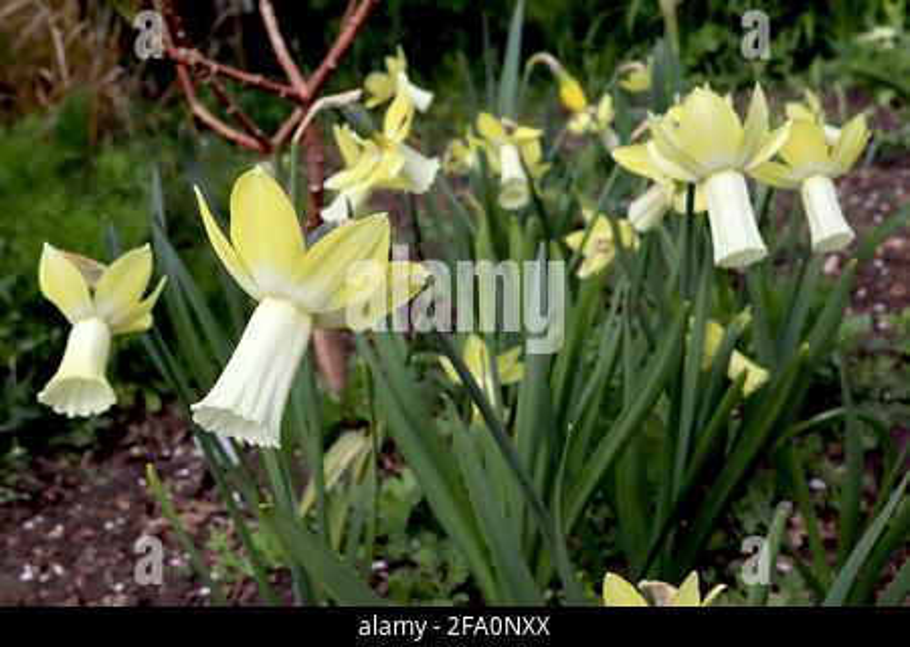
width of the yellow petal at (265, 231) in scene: 1.5 centimeters.
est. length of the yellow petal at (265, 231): 2.8 centimeters.
